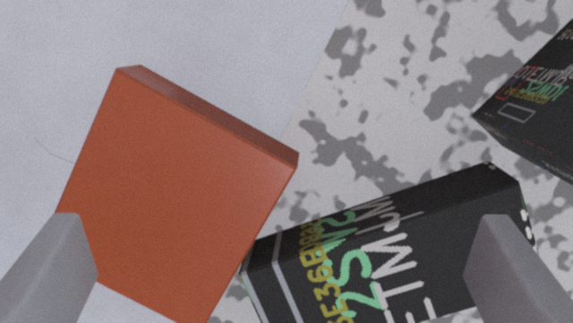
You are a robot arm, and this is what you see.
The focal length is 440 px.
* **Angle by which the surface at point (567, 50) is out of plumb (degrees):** 0 deg
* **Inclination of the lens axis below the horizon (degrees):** 74 deg
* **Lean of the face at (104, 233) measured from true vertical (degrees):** 90 deg
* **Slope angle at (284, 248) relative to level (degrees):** 90 deg
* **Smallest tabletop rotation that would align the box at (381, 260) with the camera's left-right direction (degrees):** 22 deg
